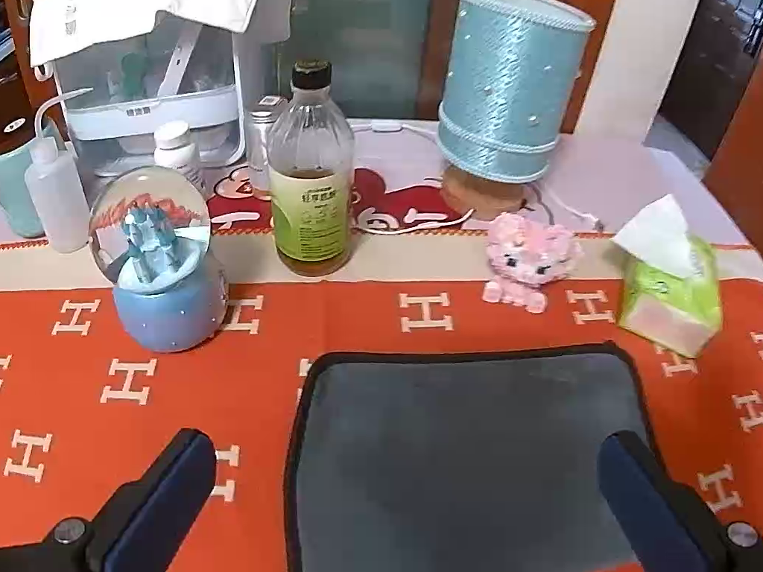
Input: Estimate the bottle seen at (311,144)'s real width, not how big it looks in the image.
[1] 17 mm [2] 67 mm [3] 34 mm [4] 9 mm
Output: [2] 67 mm
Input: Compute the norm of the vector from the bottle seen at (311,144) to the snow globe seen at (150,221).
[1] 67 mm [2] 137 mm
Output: [2] 137 mm
